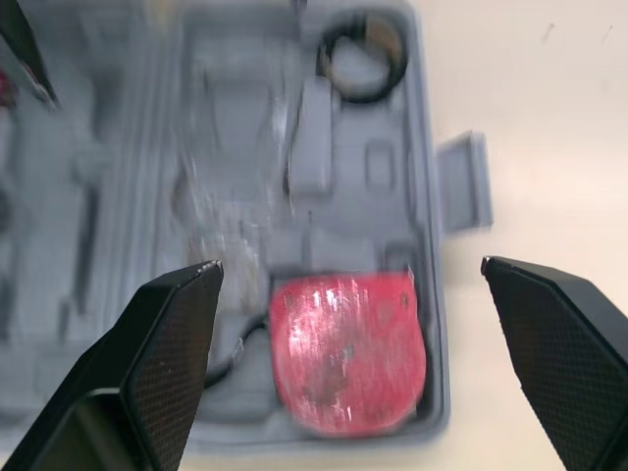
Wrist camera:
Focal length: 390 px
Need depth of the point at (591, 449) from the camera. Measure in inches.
2.5 inches

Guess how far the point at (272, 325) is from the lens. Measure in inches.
5.8 inches

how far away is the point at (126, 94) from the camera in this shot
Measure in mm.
183 millimeters

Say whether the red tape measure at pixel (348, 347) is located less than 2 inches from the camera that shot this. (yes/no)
No

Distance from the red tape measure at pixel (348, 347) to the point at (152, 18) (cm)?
18.1 centimeters

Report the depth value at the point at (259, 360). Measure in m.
0.158 meters

